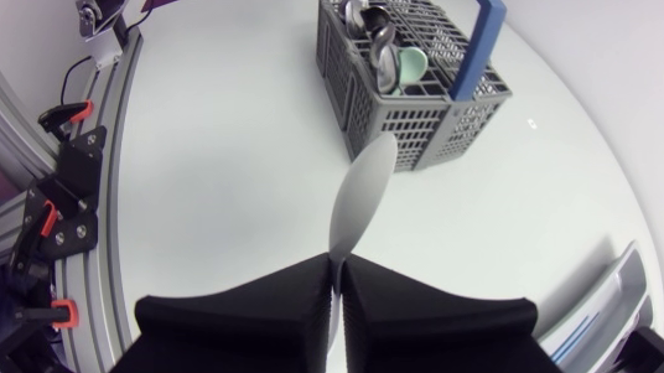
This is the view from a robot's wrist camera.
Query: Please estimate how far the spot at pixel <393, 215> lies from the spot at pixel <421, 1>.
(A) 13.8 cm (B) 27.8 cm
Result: B
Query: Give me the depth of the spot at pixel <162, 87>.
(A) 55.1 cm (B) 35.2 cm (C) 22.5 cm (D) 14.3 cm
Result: B
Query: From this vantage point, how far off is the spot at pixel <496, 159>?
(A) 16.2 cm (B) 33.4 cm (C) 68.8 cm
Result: B
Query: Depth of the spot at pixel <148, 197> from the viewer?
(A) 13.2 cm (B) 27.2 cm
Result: B
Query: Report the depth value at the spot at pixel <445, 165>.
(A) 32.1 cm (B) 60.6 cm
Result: A
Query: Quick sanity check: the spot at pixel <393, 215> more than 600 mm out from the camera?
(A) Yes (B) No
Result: B
